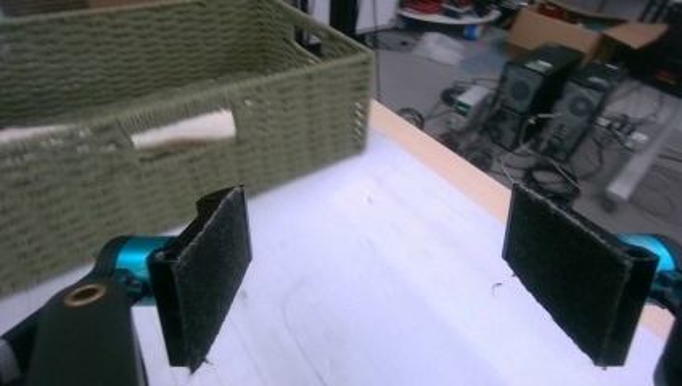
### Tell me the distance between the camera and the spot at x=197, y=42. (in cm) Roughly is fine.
48

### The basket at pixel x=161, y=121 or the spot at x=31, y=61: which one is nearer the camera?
basket at pixel x=161, y=121

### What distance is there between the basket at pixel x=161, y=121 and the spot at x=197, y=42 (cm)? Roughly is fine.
28

